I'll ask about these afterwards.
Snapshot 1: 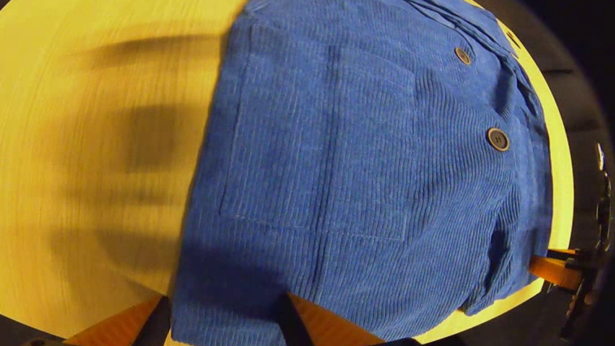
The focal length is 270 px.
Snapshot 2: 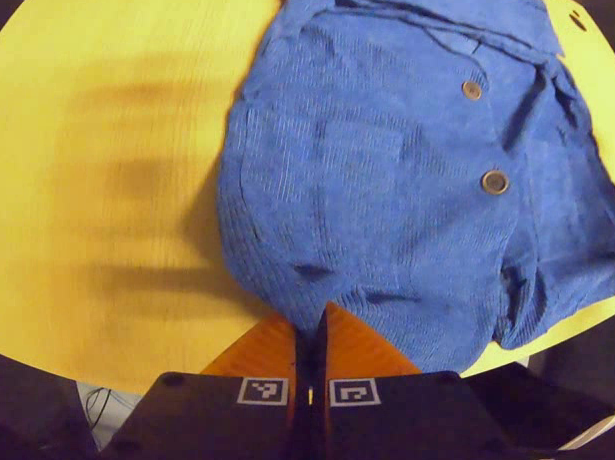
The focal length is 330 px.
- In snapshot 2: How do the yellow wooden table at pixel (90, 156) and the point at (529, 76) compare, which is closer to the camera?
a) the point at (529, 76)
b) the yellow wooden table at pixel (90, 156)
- b
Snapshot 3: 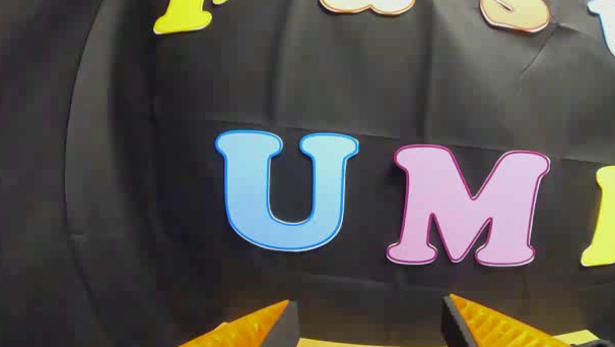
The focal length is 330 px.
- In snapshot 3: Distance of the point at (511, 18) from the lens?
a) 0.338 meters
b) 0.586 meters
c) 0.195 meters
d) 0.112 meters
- b
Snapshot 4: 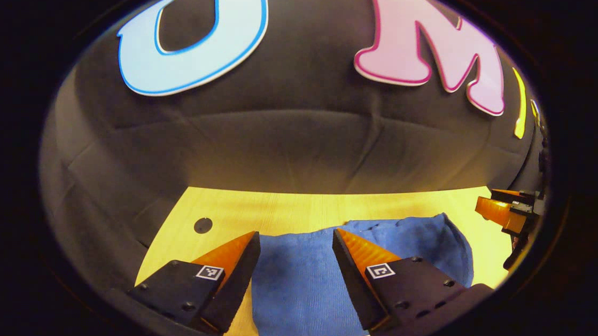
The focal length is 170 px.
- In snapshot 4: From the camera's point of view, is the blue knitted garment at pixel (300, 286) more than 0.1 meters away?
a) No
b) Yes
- b
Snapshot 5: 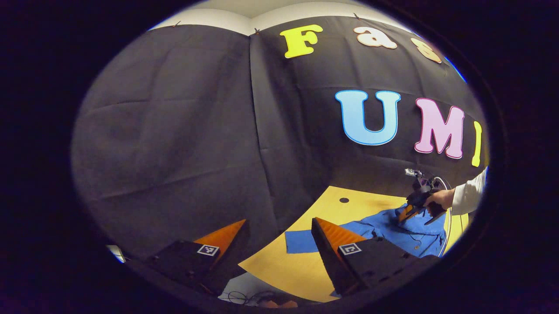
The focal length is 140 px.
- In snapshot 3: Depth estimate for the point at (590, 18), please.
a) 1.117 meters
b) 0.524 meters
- b
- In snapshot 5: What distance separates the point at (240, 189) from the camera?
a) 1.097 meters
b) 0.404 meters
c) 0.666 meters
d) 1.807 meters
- c
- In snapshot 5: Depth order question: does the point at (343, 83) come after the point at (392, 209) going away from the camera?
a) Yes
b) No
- a
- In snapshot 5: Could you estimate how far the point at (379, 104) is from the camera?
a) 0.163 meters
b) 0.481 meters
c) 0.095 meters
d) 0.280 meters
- b
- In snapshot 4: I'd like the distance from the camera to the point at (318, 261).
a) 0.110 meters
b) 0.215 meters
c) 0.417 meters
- b
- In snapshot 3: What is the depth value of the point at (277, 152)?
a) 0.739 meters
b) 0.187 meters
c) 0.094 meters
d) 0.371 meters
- a
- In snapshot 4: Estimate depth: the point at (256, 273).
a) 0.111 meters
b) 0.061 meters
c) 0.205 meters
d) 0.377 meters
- c
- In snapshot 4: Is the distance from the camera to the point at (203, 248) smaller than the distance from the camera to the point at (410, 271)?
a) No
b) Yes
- a
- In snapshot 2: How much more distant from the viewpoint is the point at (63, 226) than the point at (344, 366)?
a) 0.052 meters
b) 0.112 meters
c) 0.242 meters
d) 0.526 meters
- b
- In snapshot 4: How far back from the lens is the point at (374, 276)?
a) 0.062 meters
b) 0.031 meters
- a
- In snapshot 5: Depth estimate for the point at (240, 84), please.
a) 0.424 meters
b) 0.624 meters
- b
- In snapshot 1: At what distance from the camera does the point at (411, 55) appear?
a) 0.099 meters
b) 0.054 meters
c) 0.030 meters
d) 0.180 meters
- d
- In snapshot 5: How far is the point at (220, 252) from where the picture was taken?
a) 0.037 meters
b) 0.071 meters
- b
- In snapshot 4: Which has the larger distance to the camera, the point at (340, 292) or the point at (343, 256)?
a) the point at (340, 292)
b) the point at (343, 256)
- a
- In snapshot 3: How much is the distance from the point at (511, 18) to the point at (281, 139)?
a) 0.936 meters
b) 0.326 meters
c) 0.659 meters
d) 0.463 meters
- c
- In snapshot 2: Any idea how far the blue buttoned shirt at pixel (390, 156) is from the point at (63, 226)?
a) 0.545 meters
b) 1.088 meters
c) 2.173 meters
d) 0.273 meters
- d
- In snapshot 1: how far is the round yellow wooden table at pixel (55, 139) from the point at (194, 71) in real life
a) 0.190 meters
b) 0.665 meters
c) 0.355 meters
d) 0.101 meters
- d
